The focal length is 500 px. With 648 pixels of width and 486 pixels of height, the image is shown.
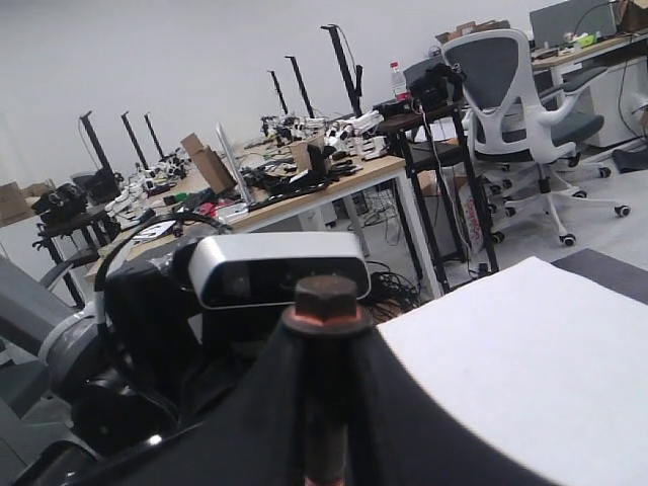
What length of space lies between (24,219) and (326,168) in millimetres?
3152

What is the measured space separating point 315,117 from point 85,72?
2242mm

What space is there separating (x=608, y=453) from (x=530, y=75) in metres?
2.04

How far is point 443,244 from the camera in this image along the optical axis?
98.45 inches

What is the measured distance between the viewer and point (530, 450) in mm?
472

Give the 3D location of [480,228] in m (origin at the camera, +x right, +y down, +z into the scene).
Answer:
(0.737, 0.039, 2.360)

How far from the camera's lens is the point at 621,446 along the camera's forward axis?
1.456 feet

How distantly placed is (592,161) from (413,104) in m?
1.73

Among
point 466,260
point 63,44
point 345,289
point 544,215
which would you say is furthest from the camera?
point 63,44

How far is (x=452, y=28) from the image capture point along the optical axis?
4.47m

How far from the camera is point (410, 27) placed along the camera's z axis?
4430 mm

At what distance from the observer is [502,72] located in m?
2.23

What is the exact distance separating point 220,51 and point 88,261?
2.50 metres

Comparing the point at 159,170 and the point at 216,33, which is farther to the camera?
the point at 216,33

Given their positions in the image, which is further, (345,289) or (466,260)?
(466,260)

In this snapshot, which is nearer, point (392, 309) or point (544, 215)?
point (392, 309)

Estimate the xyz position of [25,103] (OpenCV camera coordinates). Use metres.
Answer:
(-2.512, -0.975, 4.194)

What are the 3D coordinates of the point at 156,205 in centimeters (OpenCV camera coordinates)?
(-87.6, -7.8, 257.9)

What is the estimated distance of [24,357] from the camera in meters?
2.14

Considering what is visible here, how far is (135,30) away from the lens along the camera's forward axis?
4212 millimetres

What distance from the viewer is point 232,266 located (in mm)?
196

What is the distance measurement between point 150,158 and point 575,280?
4198 mm

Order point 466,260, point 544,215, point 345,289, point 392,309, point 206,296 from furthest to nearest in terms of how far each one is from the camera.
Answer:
point 544,215, point 466,260, point 392,309, point 206,296, point 345,289
